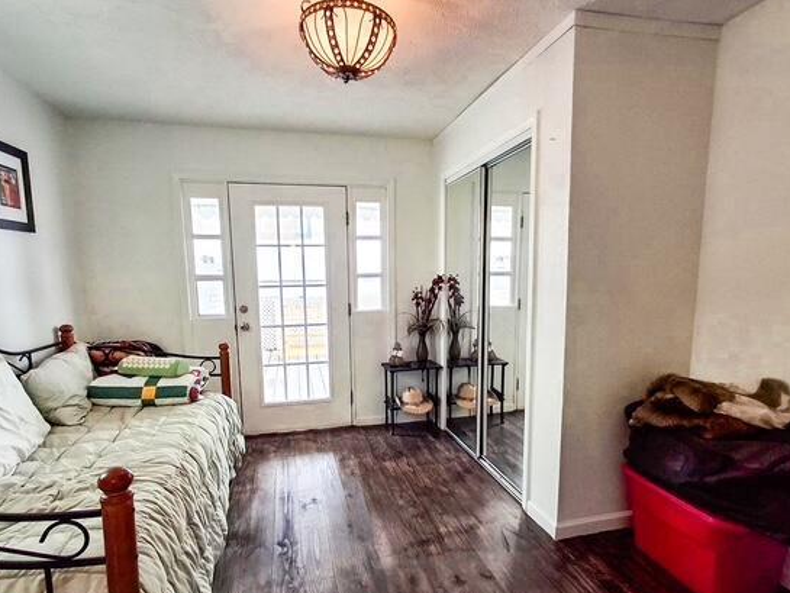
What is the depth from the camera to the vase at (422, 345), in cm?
364.1
